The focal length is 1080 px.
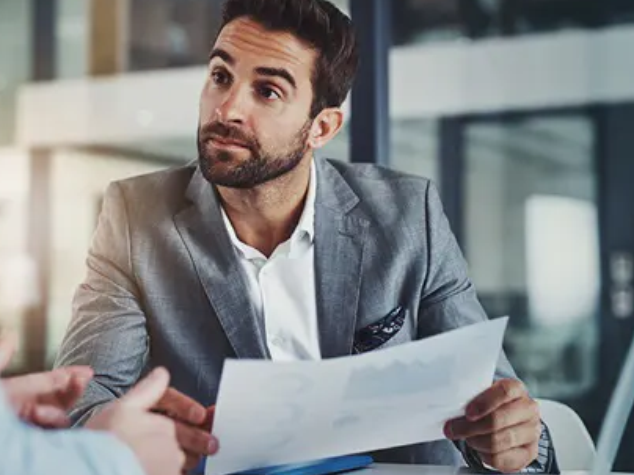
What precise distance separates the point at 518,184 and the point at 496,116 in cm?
35

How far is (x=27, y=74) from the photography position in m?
7.10

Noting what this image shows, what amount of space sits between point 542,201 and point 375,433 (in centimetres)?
396

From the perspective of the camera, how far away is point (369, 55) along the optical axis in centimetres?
320

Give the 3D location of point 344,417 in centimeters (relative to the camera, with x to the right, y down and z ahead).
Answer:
(3, 22, 130)

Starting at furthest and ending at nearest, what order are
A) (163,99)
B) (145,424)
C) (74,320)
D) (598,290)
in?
1. (163,99)
2. (598,290)
3. (74,320)
4. (145,424)

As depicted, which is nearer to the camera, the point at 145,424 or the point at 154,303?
the point at 145,424

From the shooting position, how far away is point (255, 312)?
6.76 ft

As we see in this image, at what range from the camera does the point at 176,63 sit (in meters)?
6.59

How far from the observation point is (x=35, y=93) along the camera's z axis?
7.06 m

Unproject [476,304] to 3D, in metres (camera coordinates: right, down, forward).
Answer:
(0.32, 0.14, 2.19)

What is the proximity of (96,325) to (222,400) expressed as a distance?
0.80 metres

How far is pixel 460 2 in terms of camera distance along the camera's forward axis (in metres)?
5.44

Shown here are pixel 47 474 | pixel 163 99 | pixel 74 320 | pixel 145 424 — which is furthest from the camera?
pixel 163 99

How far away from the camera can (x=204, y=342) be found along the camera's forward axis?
2.03m

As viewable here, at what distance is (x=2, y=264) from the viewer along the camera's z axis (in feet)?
22.1

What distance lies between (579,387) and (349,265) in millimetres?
3122

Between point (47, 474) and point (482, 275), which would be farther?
point (482, 275)

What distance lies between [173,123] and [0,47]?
1490mm

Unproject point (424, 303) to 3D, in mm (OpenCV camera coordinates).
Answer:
(210, 129, 2138)

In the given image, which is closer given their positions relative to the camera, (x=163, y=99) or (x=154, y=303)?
(x=154, y=303)

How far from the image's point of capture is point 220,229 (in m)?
2.14

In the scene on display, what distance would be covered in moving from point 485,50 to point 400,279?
3.43 meters
